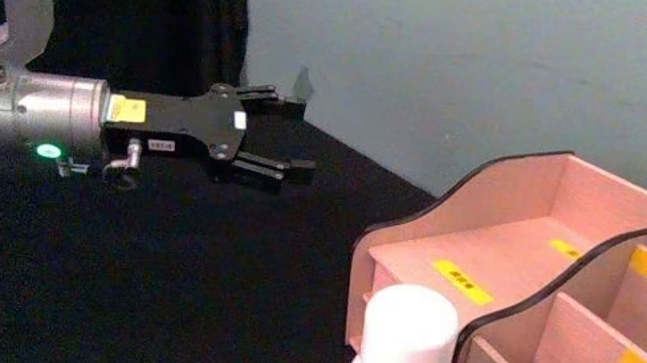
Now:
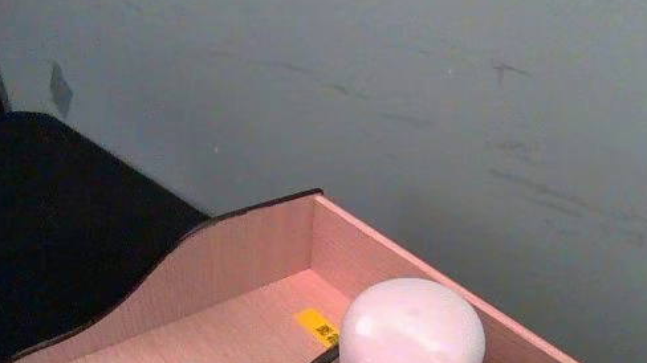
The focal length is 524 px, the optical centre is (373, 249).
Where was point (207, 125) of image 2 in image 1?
[442, 114]
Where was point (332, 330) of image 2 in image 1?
[578, 254]
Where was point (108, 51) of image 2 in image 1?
[358, 56]
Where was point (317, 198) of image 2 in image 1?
[570, 157]
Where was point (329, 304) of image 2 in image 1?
[572, 239]
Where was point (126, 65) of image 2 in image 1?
[374, 67]
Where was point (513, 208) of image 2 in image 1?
out of view
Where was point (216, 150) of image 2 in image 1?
[446, 135]
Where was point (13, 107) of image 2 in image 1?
hidden
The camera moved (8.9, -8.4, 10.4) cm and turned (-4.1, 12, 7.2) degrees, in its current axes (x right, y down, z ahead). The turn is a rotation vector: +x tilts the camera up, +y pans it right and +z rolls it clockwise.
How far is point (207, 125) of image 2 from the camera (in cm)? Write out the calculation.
Same point in image 1: (442, 114)
Lens distortion: small
Corrected for the turn = (442, 114) rotated by (4.1, -12, -7.2) degrees = (312, 73)
Disparity in x = 312 - 207 = 105 px
Pixels from centre = 312 - 373 = -61 px
Depth = (focal length · move right - pixels from centre · move ahead) / disparity = (524 · 8.9 - (-61) · 10.4) / 105 = (4663.6 - (-634.4)) / 105 = 5298 / 105 = 50.5 cm
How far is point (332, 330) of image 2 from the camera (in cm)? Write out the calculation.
Same point in image 1: (578, 254)
Lens distortion: small
Corrected for the turn = (578, 254) rotated by (4.1, -12, -7.2) degrees = (457, 199)
Disparity in y = 199 - 330 = -131 px
Pixels from centre = 199 - 249 = -50 px
Depth = (focal length · move down - pixels from centre · move ahead) / disparity = (524 · (-8.4) - (-50) · 10.4) / (-131) = (-4401.6 - (-520)) / (-131) = -3881.6 / (-131) = 29.6 cm
